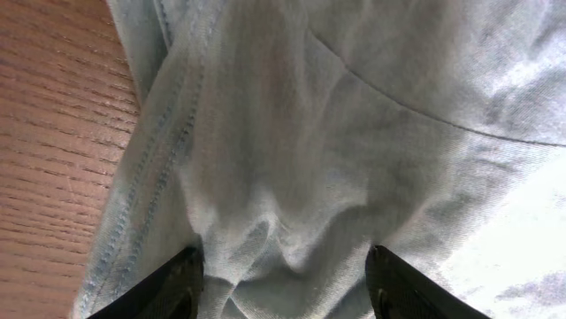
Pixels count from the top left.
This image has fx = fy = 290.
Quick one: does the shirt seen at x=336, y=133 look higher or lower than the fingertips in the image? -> Higher
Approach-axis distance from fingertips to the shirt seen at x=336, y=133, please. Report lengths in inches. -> About 0.5 inches
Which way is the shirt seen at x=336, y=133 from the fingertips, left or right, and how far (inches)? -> 0.7 inches to the right
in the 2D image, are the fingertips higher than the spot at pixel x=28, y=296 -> Yes
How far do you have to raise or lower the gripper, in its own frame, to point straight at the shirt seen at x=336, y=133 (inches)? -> 1.6 inches up
